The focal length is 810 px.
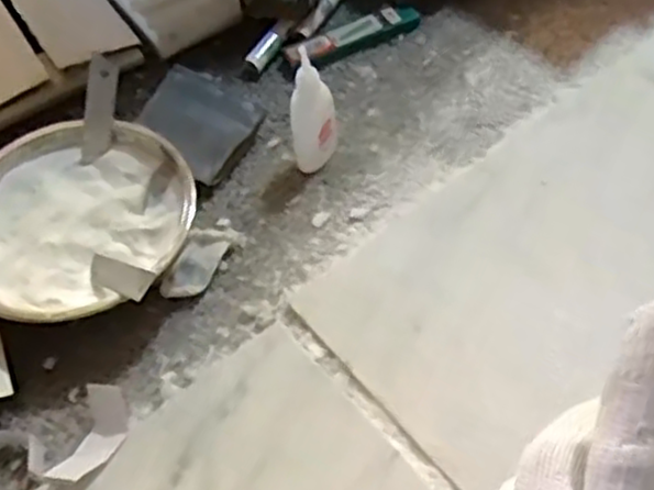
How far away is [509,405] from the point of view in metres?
0.459

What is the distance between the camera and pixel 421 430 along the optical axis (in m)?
0.457

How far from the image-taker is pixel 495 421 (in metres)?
0.454

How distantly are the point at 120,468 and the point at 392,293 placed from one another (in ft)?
0.617

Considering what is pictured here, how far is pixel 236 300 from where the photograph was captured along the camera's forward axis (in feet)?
1.713

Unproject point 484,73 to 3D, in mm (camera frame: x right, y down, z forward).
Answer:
(122, -134, 619)

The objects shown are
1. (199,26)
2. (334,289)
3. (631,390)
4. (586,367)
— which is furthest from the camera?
(199,26)

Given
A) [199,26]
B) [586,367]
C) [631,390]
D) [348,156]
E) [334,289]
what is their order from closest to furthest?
[631,390]
[586,367]
[334,289]
[348,156]
[199,26]

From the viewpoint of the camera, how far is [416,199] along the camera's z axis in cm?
55.6

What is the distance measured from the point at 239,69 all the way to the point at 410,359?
11.30 inches

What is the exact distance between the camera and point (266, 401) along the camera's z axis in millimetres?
471

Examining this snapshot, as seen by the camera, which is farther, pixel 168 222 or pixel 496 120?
pixel 496 120

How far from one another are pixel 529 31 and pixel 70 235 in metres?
0.380

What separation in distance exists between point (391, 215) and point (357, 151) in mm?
64

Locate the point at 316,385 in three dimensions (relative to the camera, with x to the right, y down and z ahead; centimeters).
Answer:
(-0.6, 8.2, 47.6)

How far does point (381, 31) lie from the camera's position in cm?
64.5

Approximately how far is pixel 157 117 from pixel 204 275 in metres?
0.126

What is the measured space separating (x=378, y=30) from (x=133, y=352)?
1.041ft

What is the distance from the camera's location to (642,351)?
0.217 m

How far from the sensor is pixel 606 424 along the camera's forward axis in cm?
21.8

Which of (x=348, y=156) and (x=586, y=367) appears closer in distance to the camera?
(x=586, y=367)

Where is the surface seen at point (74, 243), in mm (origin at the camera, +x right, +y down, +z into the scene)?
(-158, -1, 523)

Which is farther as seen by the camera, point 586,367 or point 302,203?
point 302,203
